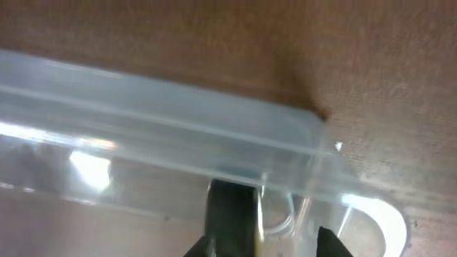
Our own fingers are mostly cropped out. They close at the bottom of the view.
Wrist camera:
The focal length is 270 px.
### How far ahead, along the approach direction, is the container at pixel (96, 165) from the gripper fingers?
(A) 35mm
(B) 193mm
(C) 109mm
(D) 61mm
C

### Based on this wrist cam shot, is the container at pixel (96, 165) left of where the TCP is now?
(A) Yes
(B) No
A

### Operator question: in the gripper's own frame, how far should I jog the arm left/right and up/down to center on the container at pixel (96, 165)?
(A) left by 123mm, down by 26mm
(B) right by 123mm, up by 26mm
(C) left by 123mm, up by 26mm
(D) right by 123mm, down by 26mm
A

